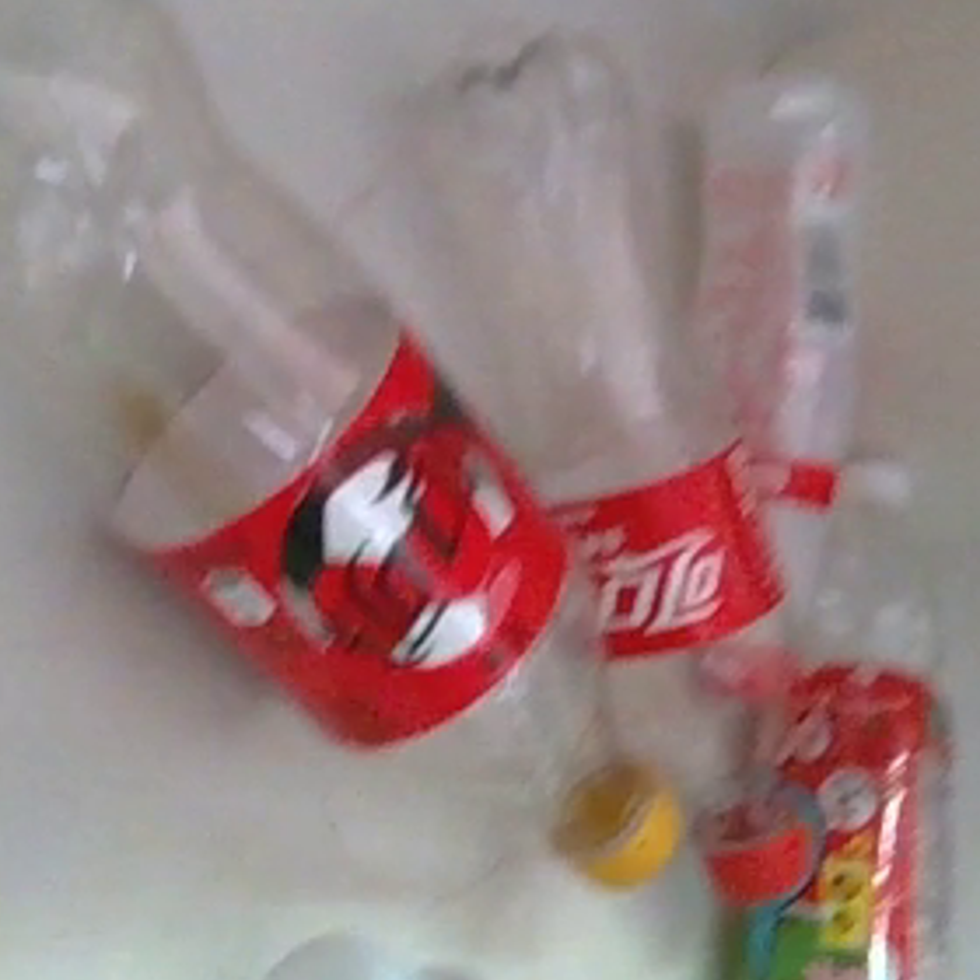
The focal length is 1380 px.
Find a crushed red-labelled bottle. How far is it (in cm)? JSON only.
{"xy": [1, 134], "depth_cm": 22.7}
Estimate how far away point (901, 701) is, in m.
0.430
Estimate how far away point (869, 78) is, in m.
0.499
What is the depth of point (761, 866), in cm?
37.8
